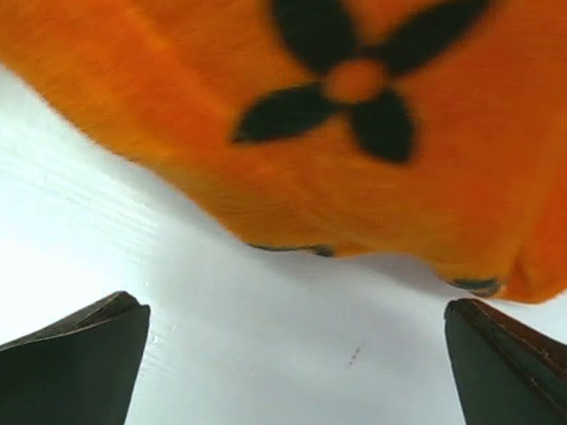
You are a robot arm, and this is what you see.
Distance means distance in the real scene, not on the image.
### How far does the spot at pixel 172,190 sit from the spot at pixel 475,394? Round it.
17 cm

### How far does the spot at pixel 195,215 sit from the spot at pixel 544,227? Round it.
17 cm

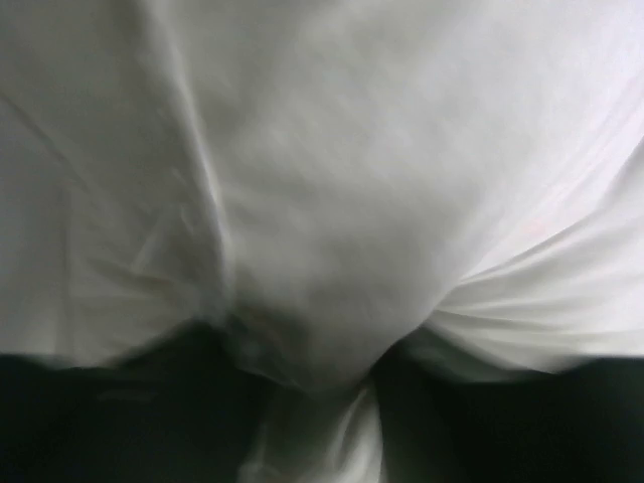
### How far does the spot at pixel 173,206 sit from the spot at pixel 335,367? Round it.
6 cm

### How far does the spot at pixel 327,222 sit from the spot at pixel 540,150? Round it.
6 cm

